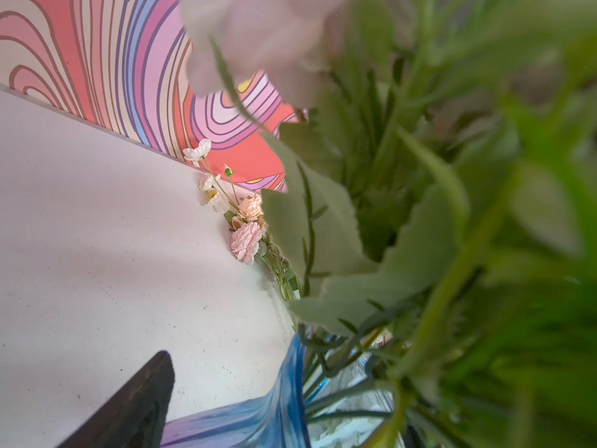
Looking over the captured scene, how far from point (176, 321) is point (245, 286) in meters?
0.147

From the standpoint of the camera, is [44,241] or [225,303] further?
[225,303]

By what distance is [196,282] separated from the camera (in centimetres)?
36.9

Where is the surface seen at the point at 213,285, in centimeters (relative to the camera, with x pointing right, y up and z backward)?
(-13.2, -8.8, -38.9)

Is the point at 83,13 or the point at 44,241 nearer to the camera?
the point at 44,241

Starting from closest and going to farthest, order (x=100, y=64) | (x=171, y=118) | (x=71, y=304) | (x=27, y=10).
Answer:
(x=71, y=304)
(x=27, y=10)
(x=100, y=64)
(x=171, y=118)

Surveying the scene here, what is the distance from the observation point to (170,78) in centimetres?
43.5

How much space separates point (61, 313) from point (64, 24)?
35.7cm

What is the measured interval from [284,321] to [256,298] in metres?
0.070

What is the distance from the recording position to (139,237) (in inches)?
13.30

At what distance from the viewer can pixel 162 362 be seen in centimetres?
8.4

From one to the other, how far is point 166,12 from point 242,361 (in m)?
0.490

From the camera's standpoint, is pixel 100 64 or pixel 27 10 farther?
pixel 100 64

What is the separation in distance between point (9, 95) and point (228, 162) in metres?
0.382

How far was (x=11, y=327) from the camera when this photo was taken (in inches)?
7.68

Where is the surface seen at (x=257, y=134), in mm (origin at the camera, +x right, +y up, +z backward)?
(-101, 204, -617)

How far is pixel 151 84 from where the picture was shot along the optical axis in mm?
425

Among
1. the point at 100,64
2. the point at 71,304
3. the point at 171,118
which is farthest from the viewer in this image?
the point at 171,118

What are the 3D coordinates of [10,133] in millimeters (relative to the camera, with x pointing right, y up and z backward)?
(-345, 101, -282)

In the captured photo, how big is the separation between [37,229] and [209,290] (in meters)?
0.208

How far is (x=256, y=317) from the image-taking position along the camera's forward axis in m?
0.421

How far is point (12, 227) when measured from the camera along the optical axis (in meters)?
0.233

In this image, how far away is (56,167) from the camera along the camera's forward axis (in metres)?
0.303
